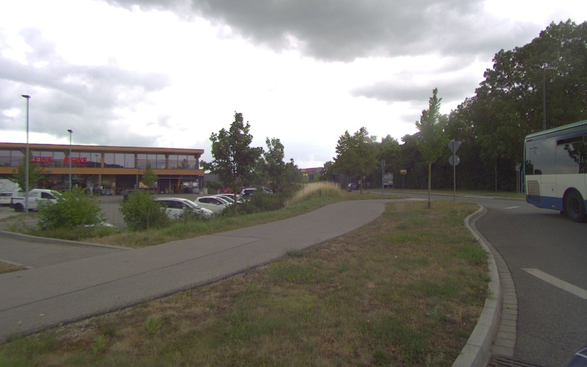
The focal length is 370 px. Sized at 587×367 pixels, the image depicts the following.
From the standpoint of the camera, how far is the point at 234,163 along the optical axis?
1990 centimetres

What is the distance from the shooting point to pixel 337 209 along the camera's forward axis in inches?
623

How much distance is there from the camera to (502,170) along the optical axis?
42.3 m

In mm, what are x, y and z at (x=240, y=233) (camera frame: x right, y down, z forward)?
(-1330, 1201, 9221)

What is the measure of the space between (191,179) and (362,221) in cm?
6420

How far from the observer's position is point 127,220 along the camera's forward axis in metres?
12.0

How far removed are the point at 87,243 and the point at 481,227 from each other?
10.1 m

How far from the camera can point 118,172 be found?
58.1 m

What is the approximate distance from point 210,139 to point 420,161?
46.7m

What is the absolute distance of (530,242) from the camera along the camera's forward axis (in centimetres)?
806

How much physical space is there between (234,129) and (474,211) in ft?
40.3

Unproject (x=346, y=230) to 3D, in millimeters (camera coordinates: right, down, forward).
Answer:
(1353, 1146, 9447)

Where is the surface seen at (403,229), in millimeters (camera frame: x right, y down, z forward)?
(2829, 1127, 9447)

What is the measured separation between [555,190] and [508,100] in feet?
102

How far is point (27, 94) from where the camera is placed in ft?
83.6

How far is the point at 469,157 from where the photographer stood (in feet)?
154

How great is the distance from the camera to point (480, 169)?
46.4 meters

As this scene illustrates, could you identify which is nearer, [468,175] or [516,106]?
[516,106]

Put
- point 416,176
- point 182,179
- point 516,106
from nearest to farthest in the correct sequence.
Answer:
point 516,106
point 416,176
point 182,179

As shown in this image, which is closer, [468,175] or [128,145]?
[468,175]

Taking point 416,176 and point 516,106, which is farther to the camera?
point 416,176

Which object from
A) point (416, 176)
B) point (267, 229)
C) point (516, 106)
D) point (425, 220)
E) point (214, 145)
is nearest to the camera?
point (267, 229)

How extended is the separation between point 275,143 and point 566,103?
29131mm
